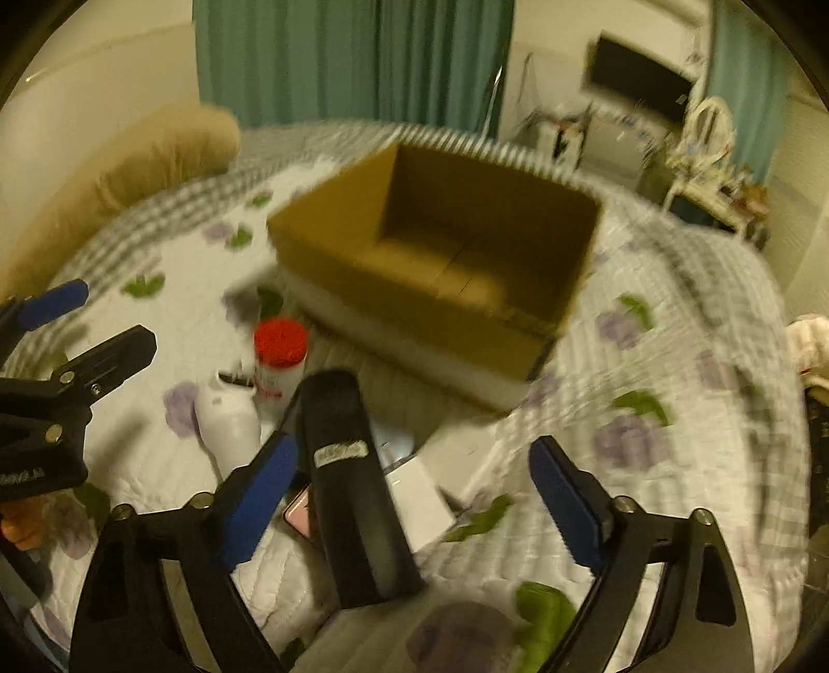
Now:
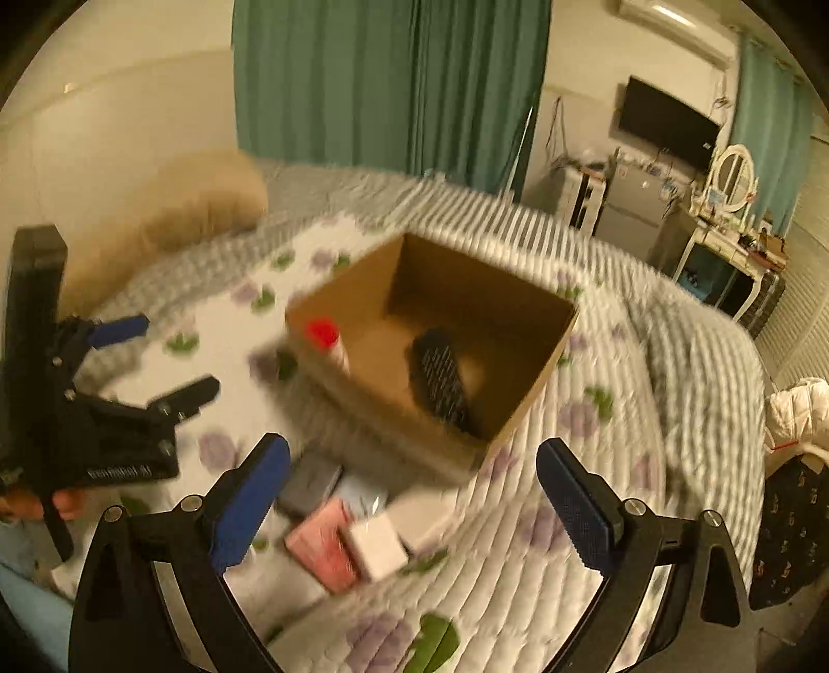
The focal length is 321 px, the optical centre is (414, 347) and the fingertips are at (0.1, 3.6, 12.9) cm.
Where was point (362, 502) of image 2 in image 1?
[384, 451]
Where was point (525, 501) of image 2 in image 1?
[592, 419]
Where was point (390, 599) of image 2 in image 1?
[455, 579]
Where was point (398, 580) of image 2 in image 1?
[454, 548]
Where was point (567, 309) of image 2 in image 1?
[594, 205]
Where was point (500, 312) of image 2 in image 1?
[514, 221]
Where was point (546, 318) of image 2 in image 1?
[566, 220]
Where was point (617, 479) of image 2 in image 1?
[680, 379]
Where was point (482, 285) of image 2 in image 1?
[489, 197]
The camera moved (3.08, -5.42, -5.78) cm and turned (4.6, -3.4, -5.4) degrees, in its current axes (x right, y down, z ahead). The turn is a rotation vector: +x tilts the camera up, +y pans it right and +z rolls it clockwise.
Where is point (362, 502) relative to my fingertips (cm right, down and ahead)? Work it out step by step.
Match in image 1: (384, 451)
Lens distortion: too large to triangulate
Estimated depth ≈ 26.5 cm
Right of the camera ≈ -4.7 cm
Down from the camera ≈ 14.2 cm
Offset = (right, down, depth) - fingertips = (-4.7, 14.2, 26.5) - (0.1, 3.6, 12.9) = (-4.8, 10.6, 13.6) cm
Is that point where the fingertips would close? no
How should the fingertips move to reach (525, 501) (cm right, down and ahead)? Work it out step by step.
Match in image 1: (592, 419)
Lens distortion: large, but it has little effect on this depth
Corrected for the turn = (592, 419) rotated by (-4.6, 3.4, 5.4) degrees = (613, 468)
Parallax in x = 613 - 525 = 88 px
Pixels from centre = 613 - 414 = 199 px
Depth = (focal length × move right - pixels from centre × move ahead) / parallax = (321 × 3.08 - 199 × (-5.78)) / 88 = (988.68 - (-1150.22)) / 88 = 2138.9 / 88 = 24.3 cm
Right of the camera ≈ 9.7 cm
Down from the camera ≈ 13.4 cm
Offset = (right, down, depth) - fingertips = (9.7, 13.4, 24.3) - (0.1, 3.6, 12.9) = (9.6, 9.8, 11.4) cm
Is that point where the fingertips would close? no
